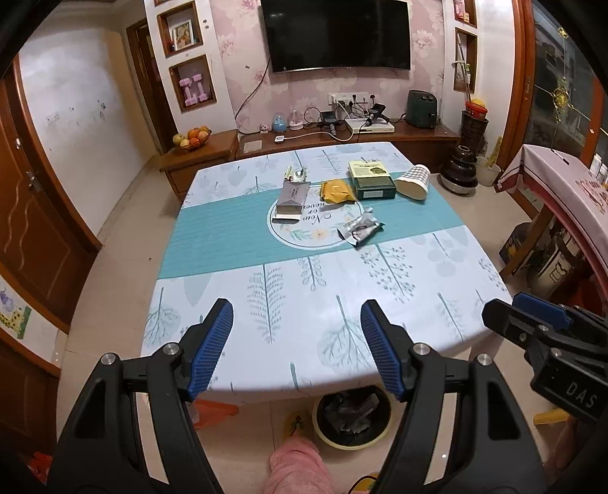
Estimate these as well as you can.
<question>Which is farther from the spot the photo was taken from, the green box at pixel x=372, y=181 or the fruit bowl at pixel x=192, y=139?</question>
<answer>fruit bowl</answer>
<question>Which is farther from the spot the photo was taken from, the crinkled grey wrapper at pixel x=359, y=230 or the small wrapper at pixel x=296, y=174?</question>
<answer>small wrapper</answer>
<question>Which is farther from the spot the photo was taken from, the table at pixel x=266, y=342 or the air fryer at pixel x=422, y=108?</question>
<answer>air fryer</answer>
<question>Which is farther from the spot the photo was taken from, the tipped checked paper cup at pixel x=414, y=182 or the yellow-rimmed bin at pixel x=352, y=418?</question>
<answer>yellow-rimmed bin</answer>
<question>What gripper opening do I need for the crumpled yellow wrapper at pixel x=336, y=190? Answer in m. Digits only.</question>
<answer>0.074</answer>
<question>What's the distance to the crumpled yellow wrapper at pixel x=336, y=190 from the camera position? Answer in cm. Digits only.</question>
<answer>52.5</answer>
